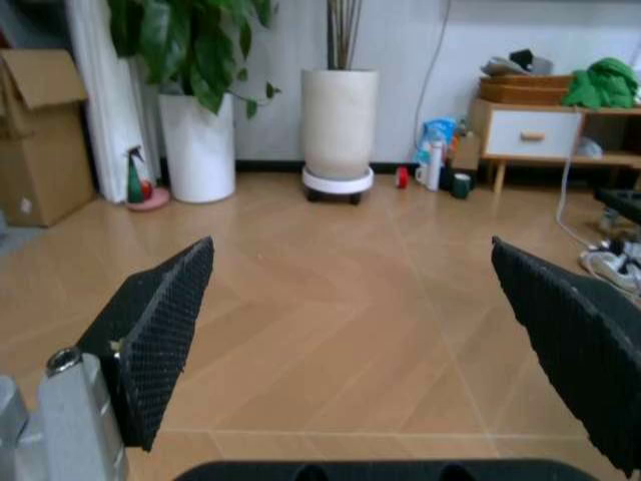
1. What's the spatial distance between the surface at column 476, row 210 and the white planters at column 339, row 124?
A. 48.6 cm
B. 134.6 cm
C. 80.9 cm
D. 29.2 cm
C.
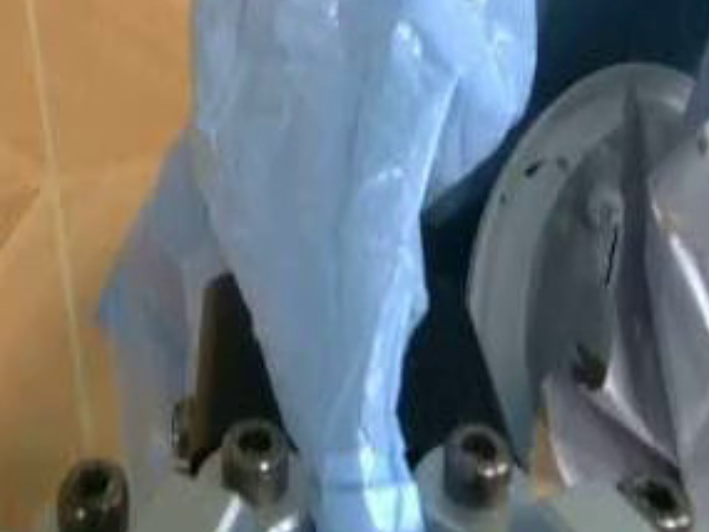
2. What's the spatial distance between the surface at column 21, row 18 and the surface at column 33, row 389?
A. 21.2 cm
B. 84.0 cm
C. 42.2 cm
A.
